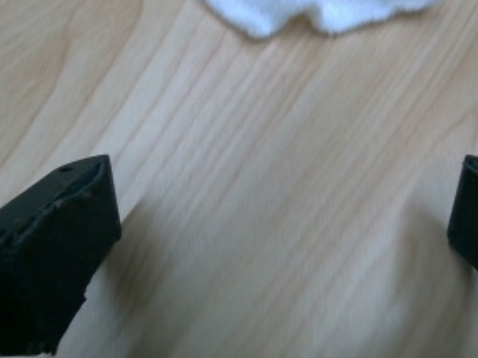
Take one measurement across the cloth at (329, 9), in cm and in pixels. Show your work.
Actual span ≈ 7.5 cm
Opposite edges: (214, 9), (422, 9)
Apparent span = 422 − 214 = 208 px
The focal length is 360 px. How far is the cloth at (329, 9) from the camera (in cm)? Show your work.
Distance from the camera = focal length × actual span ÷ apparent span = 360 × 7.5 ÷ 208 = 13.0 cm
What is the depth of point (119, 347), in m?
0.086
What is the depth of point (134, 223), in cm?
9.8
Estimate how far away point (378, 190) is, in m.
0.102
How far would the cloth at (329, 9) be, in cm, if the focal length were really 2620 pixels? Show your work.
Distance from the camera = focal length × actual span ÷ apparent span = 2620 × 7.5 ÷ 208 = 94.5 cm
